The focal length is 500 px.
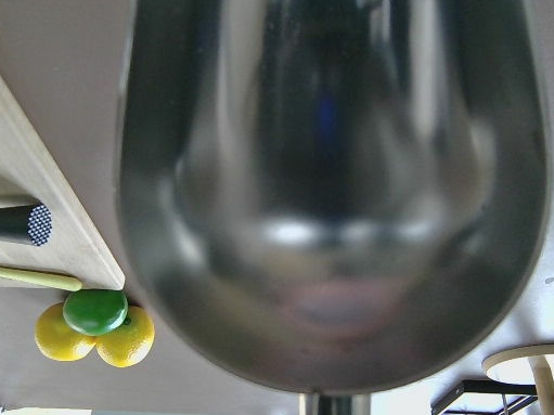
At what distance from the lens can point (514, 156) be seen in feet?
0.509

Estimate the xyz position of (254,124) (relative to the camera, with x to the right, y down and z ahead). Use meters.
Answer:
(-0.006, -0.022, 0.133)

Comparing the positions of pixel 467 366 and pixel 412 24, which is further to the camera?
pixel 467 366

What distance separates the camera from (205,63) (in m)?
0.137

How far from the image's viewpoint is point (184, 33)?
0.445ft

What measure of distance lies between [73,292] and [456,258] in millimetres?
483

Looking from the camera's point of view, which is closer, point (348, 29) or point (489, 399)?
point (348, 29)

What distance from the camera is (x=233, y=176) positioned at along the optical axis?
129 mm

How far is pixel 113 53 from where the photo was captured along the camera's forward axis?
286 mm

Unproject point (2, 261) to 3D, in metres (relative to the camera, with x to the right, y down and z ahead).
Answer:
(-0.257, 0.051, 0.473)

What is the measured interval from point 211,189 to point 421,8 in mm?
82

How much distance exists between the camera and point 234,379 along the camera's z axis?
0.835 meters

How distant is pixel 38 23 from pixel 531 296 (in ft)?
1.656

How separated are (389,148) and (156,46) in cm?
6.8

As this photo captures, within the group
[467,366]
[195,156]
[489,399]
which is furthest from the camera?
[489,399]

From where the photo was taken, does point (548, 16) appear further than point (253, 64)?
Yes

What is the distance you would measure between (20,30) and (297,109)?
0.703 feet

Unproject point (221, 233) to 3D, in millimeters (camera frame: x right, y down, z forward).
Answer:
(-14, 7, 126)

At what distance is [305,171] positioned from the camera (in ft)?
0.426

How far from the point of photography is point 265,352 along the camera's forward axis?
0.383 feet

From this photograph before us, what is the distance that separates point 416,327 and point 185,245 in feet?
0.198

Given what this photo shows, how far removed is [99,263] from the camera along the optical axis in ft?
1.541

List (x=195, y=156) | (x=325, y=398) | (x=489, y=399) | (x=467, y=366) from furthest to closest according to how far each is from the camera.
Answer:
(x=489, y=399), (x=467, y=366), (x=195, y=156), (x=325, y=398)
